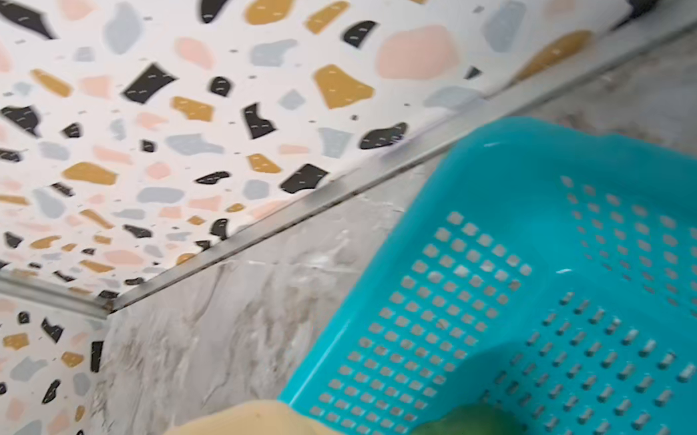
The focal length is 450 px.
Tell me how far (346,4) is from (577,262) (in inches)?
8.56

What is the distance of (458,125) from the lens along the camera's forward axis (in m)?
0.428

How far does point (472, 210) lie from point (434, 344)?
8.4 cm

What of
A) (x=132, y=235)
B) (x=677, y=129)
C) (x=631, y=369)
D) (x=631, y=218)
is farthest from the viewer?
(x=132, y=235)

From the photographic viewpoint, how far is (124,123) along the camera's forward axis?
0.407 m

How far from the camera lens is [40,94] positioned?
0.366 m

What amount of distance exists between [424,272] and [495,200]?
52 millimetres

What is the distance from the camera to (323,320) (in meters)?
0.418

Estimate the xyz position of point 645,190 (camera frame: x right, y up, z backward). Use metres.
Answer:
(0.110, 0.008, -0.206)

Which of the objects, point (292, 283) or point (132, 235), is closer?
point (292, 283)

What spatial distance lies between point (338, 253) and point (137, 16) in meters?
0.255

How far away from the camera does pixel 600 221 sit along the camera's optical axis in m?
0.249

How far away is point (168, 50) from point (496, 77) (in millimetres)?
266

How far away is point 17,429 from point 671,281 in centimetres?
82.3

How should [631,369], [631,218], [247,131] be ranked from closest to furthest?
[631,218], [631,369], [247,131]

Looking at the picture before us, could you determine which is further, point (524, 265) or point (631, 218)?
point (524, 265)

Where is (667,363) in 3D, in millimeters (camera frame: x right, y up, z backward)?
(156, -72, -267)

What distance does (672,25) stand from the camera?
0.351 metres

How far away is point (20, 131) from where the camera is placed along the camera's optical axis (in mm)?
397

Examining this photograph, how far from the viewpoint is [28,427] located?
24.38 inches

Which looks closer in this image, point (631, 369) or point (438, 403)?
point (631, 369)

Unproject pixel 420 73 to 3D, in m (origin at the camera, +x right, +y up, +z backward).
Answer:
(0.052, 0.108, -0.398)

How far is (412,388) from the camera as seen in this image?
0.305 metres
